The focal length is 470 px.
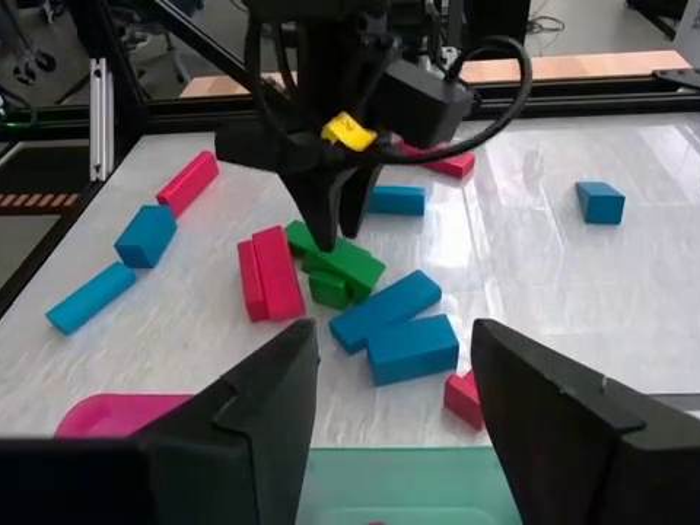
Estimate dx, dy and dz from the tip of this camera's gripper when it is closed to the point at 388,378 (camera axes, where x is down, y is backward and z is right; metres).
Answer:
(0.062, -0.220, 0.017)

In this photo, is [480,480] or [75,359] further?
[75,359]

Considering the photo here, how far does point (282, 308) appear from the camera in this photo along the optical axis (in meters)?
0.38

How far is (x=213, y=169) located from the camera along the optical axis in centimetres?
54.8

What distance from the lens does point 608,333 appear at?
350 mm

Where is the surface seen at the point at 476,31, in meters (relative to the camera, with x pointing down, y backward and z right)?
(-0.880, -1.800, 0.480)

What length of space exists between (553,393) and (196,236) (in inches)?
17.59

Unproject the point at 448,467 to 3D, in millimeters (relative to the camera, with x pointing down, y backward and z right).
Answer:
(103, -238, 49)

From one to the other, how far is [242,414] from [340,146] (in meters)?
0.22

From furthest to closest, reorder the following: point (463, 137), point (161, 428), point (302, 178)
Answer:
point (463, 137) > point (302, 178) > point (161, 428)

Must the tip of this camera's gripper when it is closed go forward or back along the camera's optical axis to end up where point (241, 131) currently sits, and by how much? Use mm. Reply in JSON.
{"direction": "forward", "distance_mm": 145}

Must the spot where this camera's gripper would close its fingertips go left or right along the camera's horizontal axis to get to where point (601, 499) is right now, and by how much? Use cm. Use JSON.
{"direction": "right", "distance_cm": 2.4}

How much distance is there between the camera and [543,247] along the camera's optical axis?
42.1cm

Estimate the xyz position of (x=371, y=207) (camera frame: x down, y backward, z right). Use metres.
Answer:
(-0.055, -0.476, 0.021)

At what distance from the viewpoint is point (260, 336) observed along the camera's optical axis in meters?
0.38

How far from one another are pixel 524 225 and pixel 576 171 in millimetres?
111

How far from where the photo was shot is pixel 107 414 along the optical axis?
0.27m

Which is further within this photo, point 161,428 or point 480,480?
point 480,480

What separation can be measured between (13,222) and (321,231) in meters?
2.19

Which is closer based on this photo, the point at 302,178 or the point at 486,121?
the point at 302,178

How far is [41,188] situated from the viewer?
84.83 inches

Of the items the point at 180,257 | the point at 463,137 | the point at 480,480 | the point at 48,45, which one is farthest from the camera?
the point at 48,45

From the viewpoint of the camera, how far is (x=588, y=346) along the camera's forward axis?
344mm

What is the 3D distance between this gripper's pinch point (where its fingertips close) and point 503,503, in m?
0.20

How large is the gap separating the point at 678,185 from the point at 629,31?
260.0 centimetres

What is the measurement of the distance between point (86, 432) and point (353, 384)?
0.555 feet

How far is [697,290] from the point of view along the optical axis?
371mm
